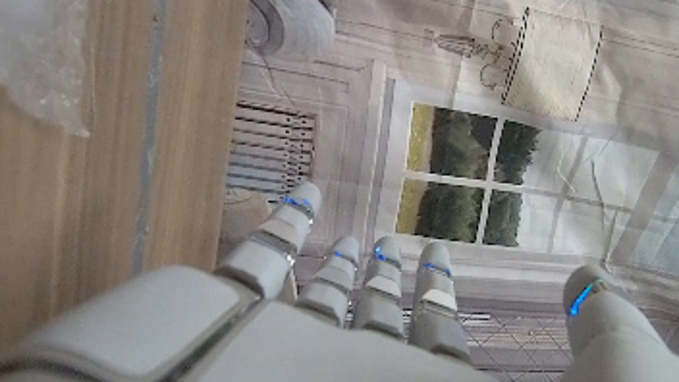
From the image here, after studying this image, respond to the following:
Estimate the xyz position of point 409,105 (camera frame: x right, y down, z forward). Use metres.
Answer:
(0.094, -0.101, 0.558)

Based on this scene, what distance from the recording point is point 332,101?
1.798ft

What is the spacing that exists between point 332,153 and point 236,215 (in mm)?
141

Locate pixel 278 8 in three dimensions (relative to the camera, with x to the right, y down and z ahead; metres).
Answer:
(-0.064, -0.191, 0.532)

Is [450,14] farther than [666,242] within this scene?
No

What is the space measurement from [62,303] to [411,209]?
17.06 inches

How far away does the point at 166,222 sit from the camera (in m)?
0.330

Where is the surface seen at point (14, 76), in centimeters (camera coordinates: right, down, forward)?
(-10.0, -3.2, 15.6)

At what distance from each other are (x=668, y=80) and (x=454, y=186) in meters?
0.305

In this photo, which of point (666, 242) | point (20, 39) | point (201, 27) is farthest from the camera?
point (666, 242)

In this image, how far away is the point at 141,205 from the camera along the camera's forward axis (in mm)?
277

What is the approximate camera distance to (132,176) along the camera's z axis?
0.258 metres

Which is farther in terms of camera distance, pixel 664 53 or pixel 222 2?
pixel 664 53

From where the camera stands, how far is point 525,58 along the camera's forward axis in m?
0.531

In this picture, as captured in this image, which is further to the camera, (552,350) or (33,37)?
(552,350)

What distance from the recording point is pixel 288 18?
53.3 cm

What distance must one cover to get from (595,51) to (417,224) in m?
0.308

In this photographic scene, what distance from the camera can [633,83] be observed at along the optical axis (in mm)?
530

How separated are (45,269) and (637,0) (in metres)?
0.625

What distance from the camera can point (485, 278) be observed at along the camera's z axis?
0.602 m

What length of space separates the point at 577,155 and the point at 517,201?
0.331 ft

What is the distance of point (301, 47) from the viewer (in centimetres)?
53.8

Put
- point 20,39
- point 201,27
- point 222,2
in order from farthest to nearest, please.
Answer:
1. point 222,2
2. point 201,27
3. point 20,39
